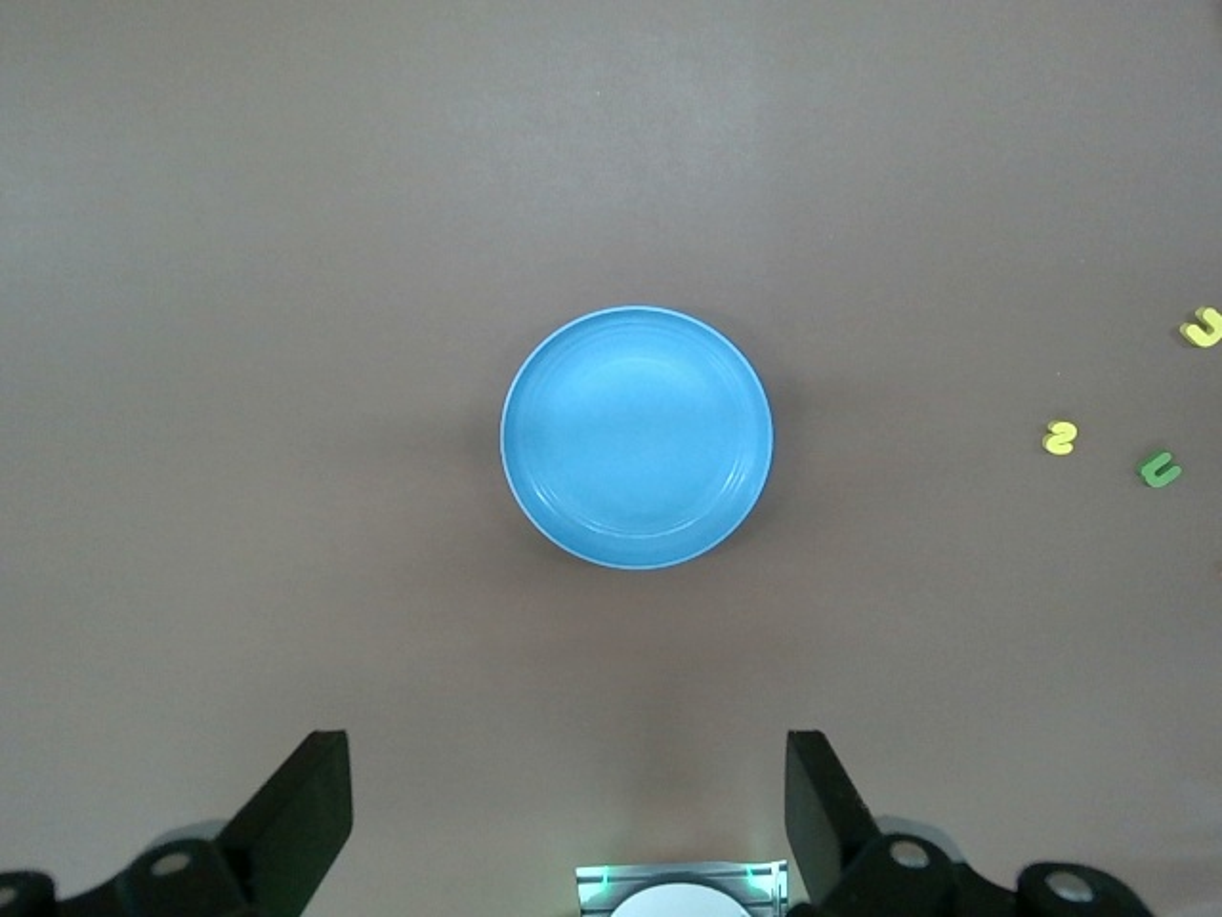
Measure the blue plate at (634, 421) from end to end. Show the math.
Real span ≈ 19.6 cm
Endpoints: (542, 531), (730, 343)
Span in pixels = √((730 - 542)² + (531 - 343)²) = 266 px
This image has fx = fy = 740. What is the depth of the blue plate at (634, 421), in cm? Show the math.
Depth = focal length · real span / span in pixels = 740 · 19.6 / 266 = 54.5 cm
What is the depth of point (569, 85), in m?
0.495
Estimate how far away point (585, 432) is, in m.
0.554
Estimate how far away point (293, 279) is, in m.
0.535
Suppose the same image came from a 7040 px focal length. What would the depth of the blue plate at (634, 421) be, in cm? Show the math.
Depth = focal length · real span / span in pixels = 7040 · 19.6 / 266 = 518.7 cm
